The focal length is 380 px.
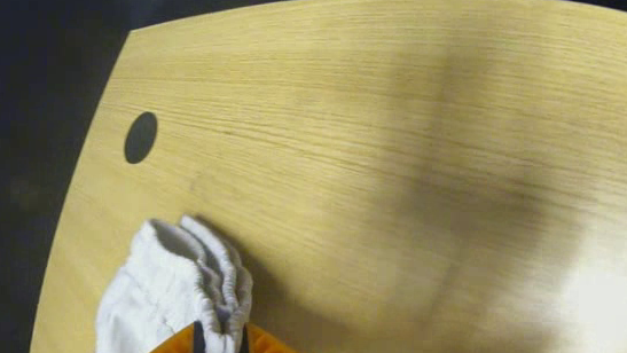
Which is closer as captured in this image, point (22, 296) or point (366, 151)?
point (366, 151)

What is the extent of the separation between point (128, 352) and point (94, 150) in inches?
11.62

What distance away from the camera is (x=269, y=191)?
0.226 m

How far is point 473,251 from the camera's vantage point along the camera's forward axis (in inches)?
6.13

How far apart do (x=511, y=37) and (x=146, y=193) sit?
0.307 metres

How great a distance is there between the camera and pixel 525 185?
5.98 inches

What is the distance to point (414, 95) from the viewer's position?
7.73 inches

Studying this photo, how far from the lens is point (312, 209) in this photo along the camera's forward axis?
0.208 m

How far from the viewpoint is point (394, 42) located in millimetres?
212

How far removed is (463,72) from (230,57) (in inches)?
7.54

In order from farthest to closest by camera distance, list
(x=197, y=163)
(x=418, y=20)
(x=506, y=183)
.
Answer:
(x=197, y=163) > (x=418, y=20) > (x=506, y=183)

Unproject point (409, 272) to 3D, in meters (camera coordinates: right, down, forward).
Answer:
(0.049, 0.051, 0.168)

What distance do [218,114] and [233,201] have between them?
8.5 cm

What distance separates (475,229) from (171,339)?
140mm

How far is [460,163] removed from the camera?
173 millimetres

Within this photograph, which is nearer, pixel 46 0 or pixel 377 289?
pixel 377 289

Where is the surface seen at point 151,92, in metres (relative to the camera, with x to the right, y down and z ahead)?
(-0.163, -0.100, 0.342)

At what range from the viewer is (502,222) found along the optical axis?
15.3cm

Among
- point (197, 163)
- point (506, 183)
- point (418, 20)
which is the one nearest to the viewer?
point (506, 183)

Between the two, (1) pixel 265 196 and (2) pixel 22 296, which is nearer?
(1) pixel 265 196

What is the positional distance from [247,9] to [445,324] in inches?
12.42

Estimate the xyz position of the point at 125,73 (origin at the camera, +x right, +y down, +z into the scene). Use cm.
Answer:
(-22.4, -14.6, 39.0)

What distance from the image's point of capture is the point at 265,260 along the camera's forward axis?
0.692ft
